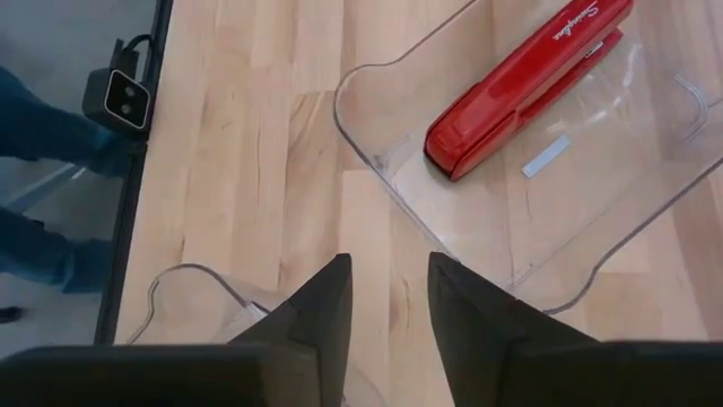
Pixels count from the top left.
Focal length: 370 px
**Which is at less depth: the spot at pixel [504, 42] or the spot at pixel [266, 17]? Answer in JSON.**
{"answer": "spot at pixel [504, 42]"}

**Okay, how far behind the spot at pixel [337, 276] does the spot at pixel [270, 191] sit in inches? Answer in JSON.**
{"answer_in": 9.4}

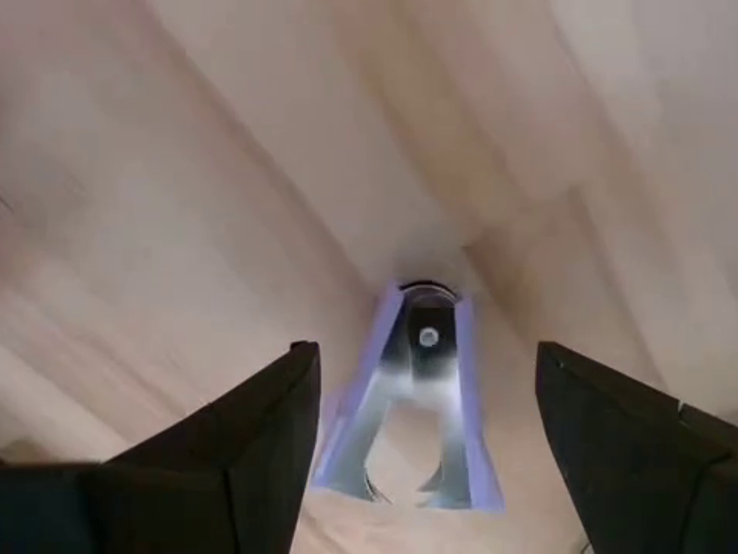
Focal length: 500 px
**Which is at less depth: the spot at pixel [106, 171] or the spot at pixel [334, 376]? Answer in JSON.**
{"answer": "spot at pixel [106, 171]"}

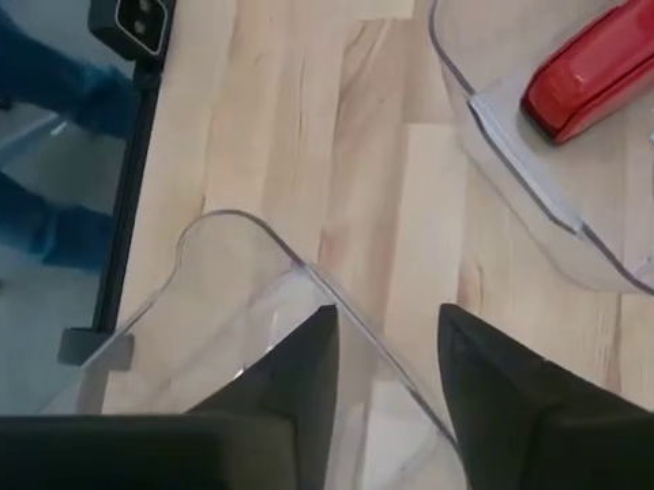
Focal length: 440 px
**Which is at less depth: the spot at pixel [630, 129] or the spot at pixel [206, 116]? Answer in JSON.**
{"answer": "spot at pixel [630, 129]"}

